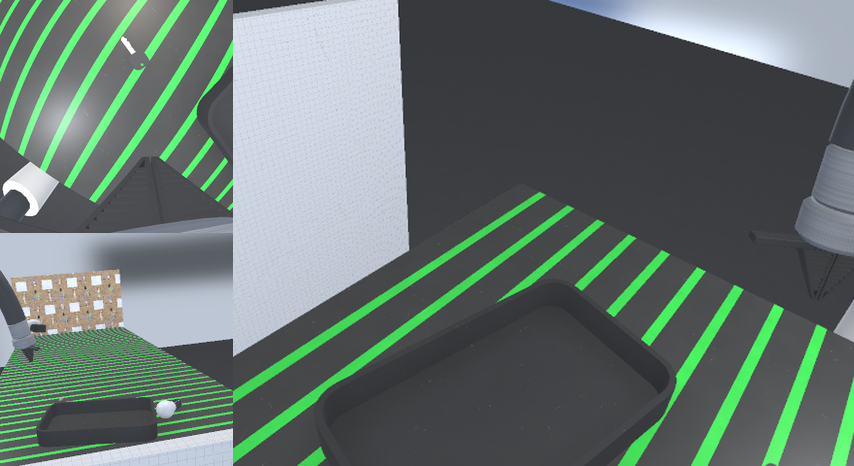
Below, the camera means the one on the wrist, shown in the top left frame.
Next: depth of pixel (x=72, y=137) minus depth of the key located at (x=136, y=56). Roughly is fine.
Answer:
Approx. 34 mm.
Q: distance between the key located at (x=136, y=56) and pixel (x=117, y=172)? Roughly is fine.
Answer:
Approx. 175 mm.
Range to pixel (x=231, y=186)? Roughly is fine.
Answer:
Approx. 240 mm.
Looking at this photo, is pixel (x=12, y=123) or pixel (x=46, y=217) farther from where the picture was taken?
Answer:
Pixel (x=46, y=217).
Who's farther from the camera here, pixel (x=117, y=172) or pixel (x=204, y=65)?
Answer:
Pixel (x=117, y=172).
